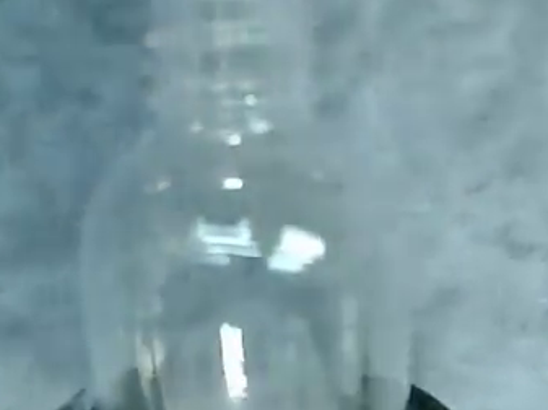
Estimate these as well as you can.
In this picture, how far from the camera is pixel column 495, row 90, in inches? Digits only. 4.1
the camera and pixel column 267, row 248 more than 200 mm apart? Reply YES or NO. NO
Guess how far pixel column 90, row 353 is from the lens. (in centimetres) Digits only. 11.8
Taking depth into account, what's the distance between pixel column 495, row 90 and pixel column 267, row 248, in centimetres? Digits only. 3.9
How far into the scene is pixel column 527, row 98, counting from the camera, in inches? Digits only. 4.1
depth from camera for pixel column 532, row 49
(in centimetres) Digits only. 10.2
